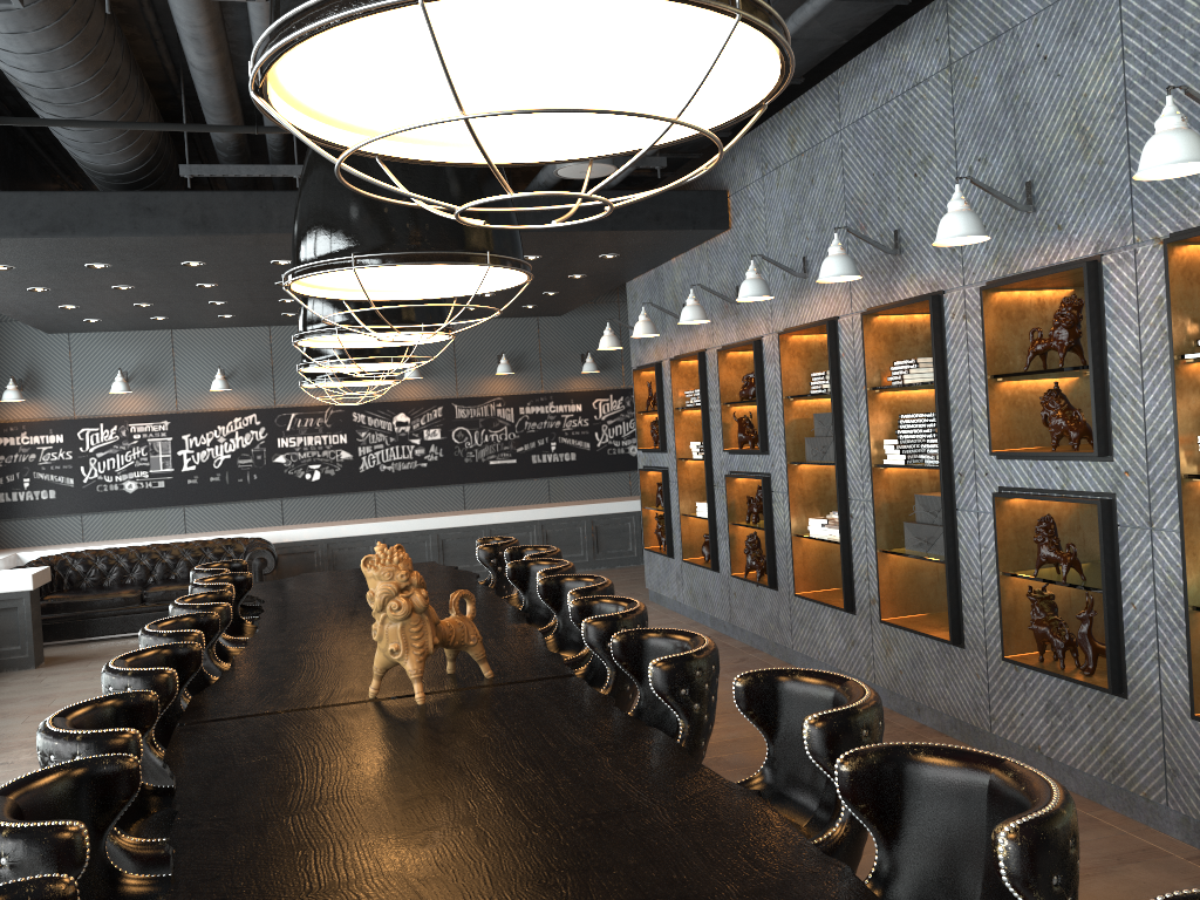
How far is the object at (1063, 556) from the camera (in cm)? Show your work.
Endpoints: (1040, 517), (1085, 586)
Real size ≈ 36.6 cm
Size in pixels = sqrt((1085 - 1040)^2 + (586 - 517)^2) = 82 px
Focal length ≈ 1040 px
Depth = focal length * real size / size in pixels = 1040 * 36.6 / 82 = 464.2 cm
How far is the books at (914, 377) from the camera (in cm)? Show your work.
Endpoints: (889, 379), (933, 375)
Real size ≈ 25.1 cm
Size in pixels = sqrt((933 - 889)^2 + (379 - 375)^2) = 44 px
Depth = focal length * real size / size in pixels = 1040 * 25.1 / 44 = 593.3 cm
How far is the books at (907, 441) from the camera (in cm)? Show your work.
Endpoints: (883, 441), (925, 438)
Real size ≈ 24.3 cm
Size in pixels = sqrt((925 - 883)^2 + (441 - 438)^2) = 42 px
Depth = focal length * real size / size in pixels = 1040 * 24.3 / 42 = 601.7 cm
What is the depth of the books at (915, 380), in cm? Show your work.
Endpoints: (890, 379), (933, 378)
Real size ≈ 24.4 cm
Size in pixels = sqrt((933 - 890)^2 + (379 - 378)^2) = 43 px
Depth = focal length * real size / size in pixels = 1040 * 24.4 / 43 = 590.1 cm
